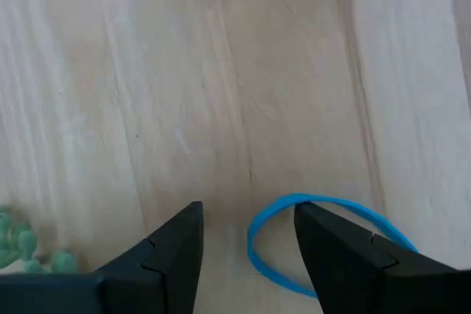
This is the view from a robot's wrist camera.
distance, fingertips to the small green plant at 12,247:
95 mm.
